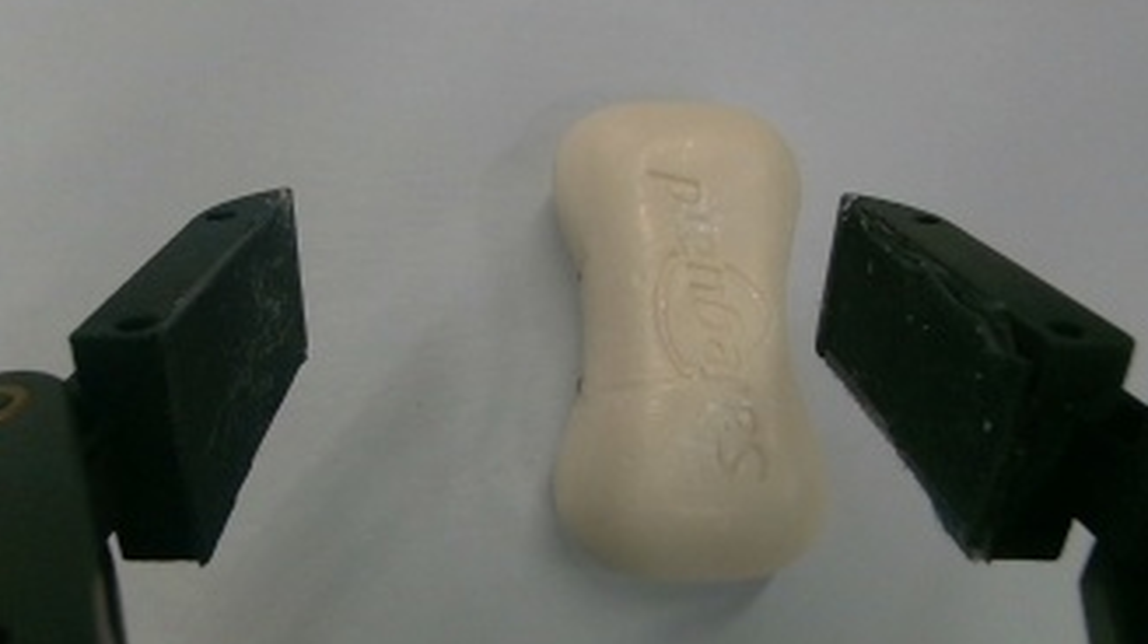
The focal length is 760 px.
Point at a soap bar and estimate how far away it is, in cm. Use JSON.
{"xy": [684, 348], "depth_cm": 13.5}
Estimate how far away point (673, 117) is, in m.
0.15
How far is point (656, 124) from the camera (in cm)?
14.7
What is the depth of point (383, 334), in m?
0.16
